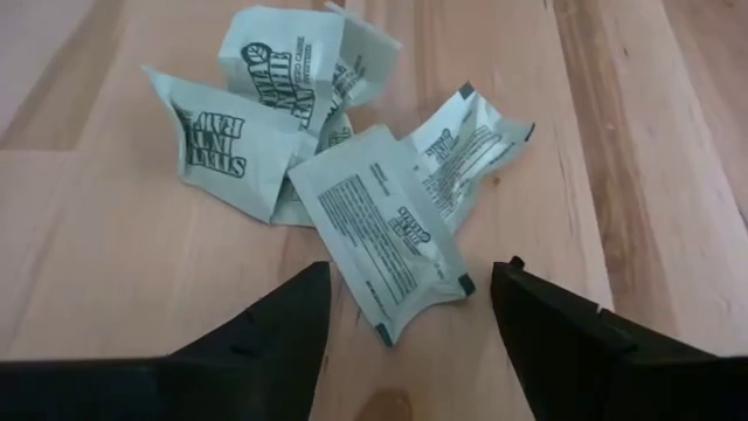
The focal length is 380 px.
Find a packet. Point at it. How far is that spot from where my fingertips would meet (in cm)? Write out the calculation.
Where the fingertips would meet: pixel (417, 276), depth ≈ 10.9 cm
Packet: pixel (382, 229), depth ≈ 11.1 cm
Ahead = object depth - fingertip depth = 11.1 - 10.9 = 0.2 cm
Right of the fingertips ≈ -1.0 cm
Down from the fingertips ≈ -1.3 cm
Total distance = √(ahead² + right² + down²) = √(0.2² + (-1.0)² + (-1.3)²) = 1.7 cm
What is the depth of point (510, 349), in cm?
9.3
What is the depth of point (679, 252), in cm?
11.0
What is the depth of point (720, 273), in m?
0.11
